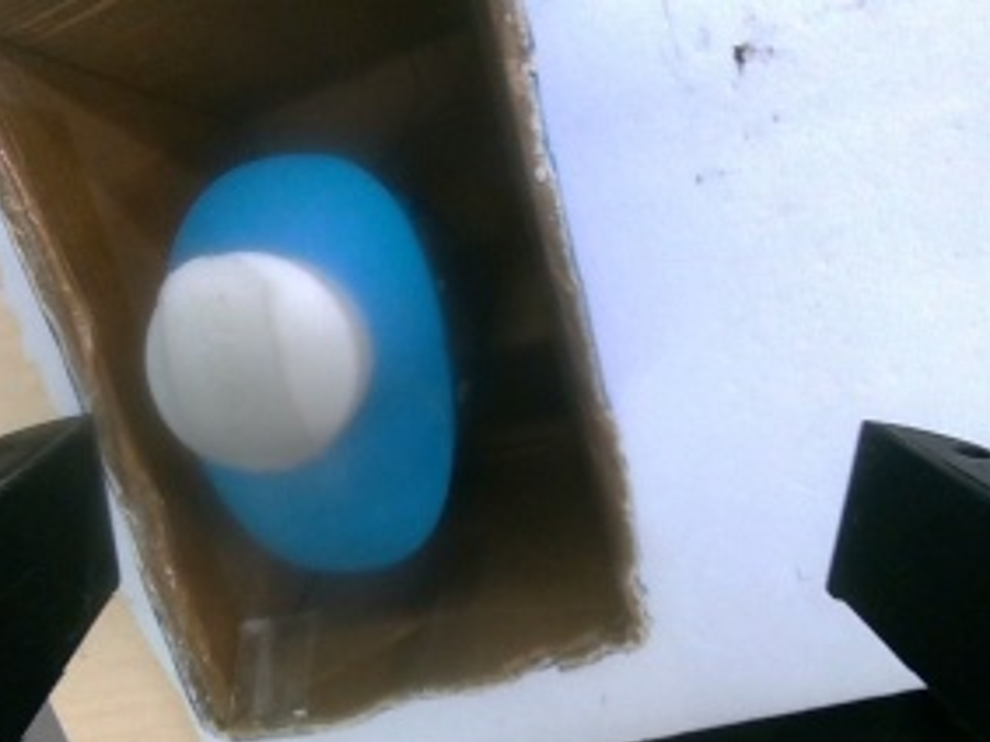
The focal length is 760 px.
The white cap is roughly 1.2 in across.
